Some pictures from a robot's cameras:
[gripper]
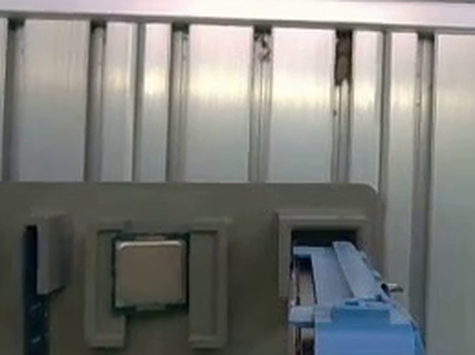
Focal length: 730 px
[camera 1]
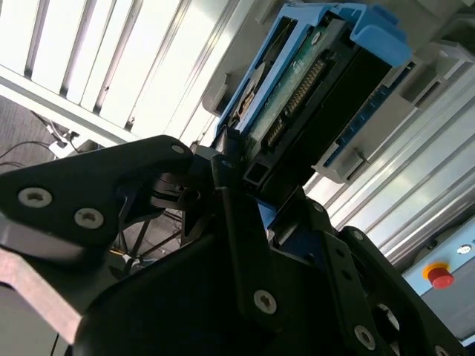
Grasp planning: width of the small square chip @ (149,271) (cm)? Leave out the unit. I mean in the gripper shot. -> 3.2
